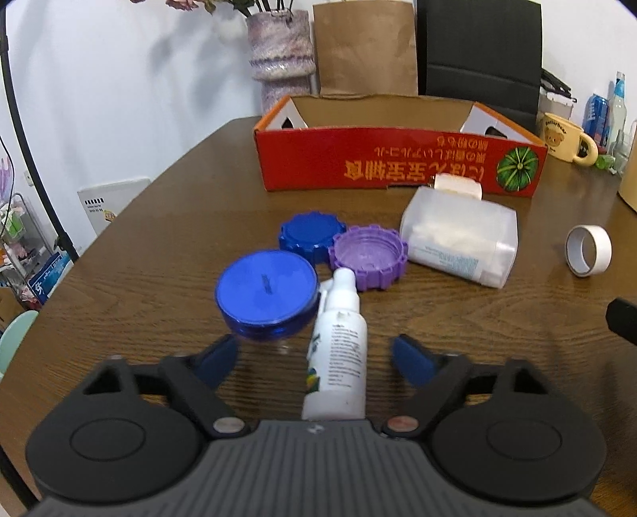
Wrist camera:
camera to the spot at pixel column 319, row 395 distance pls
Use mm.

118 mm

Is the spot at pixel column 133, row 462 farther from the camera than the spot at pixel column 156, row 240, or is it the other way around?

the spot at pixel column 156, row 240

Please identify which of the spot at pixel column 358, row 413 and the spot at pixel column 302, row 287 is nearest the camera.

the spot at pixel column 358, row 413

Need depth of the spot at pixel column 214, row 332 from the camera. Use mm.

178 mm

